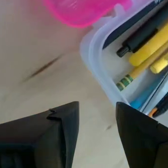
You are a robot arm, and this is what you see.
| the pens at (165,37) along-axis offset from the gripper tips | 4.9 centimeters |
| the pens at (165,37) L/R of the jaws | right |
